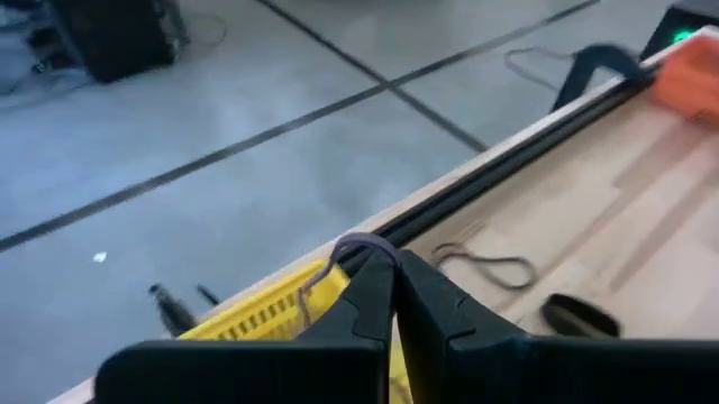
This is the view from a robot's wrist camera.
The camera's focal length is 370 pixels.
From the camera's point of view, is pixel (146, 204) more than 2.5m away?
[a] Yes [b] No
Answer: [b]
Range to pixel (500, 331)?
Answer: 0.06m
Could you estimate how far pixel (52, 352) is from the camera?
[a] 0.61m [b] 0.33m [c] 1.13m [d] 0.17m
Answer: [c]
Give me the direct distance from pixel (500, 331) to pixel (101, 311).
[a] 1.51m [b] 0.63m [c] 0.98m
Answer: [a]
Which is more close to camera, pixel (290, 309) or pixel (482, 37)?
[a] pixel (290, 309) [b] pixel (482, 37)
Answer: [a]
